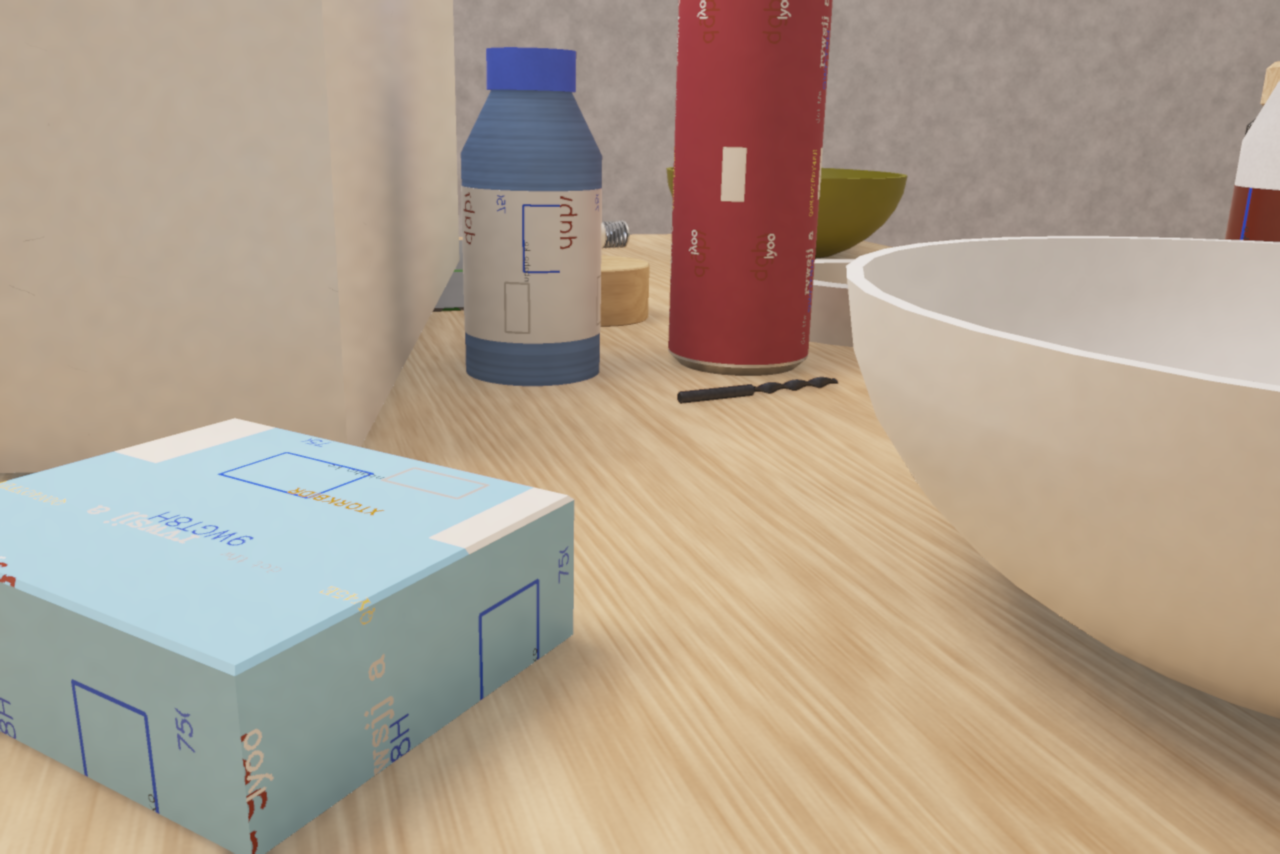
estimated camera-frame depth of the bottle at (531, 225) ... 35 centimeters
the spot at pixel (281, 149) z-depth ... 25 centimeters
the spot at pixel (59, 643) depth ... 14 centimeters
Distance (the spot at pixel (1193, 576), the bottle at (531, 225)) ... 25 centimeters
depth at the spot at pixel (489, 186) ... 35 centimeters
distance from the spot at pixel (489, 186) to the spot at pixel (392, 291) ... 5 centimeters
